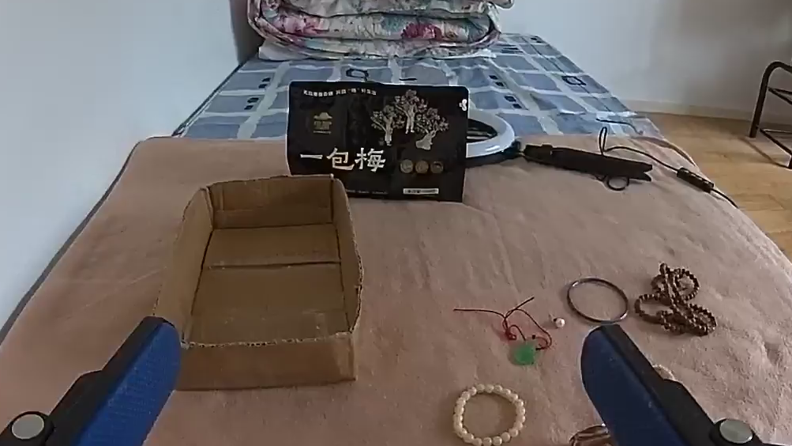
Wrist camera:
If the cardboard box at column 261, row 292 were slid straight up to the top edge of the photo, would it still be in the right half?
no
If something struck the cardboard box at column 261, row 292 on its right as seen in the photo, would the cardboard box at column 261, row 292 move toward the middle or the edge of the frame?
the edge
